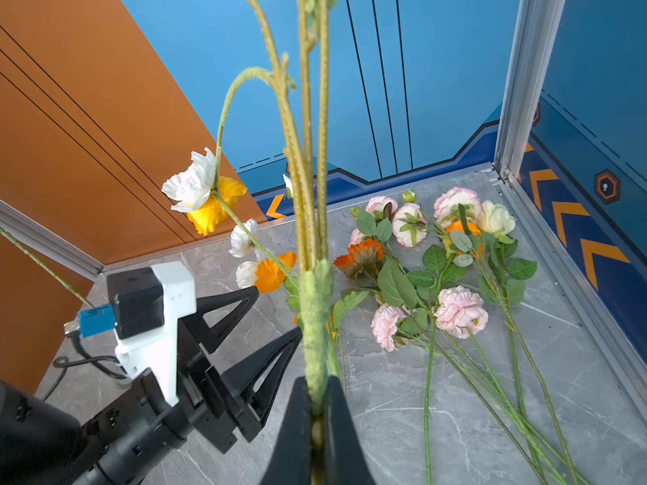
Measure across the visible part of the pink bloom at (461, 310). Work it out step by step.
Actual size ≈ 6.7 cm
Edge pixels: (450, 333), (471, 291)
Apparent size = √((471 - 450)² + (333 - 291)²) = 47 px
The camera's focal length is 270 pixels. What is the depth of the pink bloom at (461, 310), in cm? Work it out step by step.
Depth = focal length × actual size / apparent size = 270 × 6.7 / 47 = 38.5 cm
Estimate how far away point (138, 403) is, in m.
0.202
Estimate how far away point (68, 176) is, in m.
0.639
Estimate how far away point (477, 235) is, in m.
0.446
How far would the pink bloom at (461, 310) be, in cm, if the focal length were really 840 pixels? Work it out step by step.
Depth = focal length × actual size / apparent size = 840 × 6.7 / 47 = 119.7 cm
